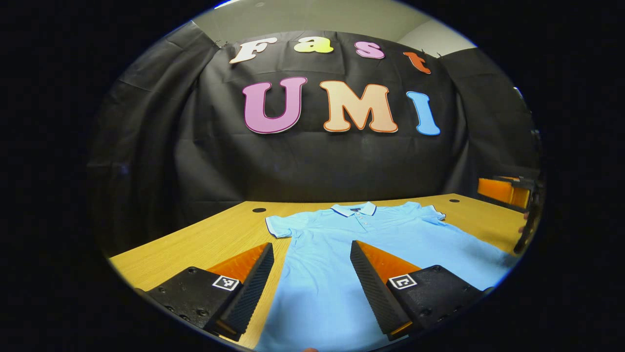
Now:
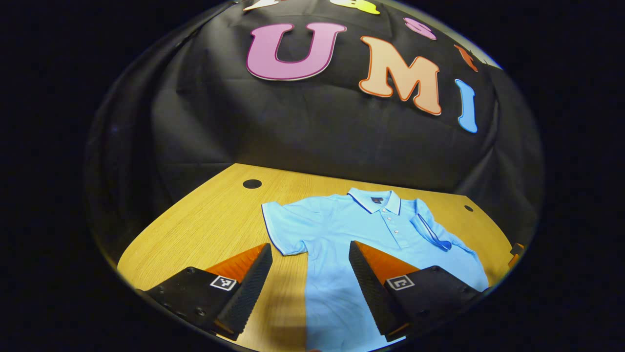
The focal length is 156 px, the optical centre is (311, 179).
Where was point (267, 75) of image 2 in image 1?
[261, 129]
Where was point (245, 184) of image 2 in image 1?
[253, 210]
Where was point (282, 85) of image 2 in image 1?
[272, 138]
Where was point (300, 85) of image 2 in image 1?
[284, 135]
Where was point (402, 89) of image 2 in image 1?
[357, 120]
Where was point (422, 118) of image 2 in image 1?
[382, 138]
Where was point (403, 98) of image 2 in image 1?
[360, 127]
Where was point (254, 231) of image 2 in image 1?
[259, 230]
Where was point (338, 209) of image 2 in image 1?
[321, 216]
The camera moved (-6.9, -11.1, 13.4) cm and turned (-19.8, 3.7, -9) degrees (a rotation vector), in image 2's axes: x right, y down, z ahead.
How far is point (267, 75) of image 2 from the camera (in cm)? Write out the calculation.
In image 1: (261, 129)
Lens distortion: too large to triangulate
Depth: about 35.0 cm
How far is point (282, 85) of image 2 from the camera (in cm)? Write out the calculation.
In image 1: (272, 138)
Lens distortion: too large to triangulate
Depth: about 37.6 cm
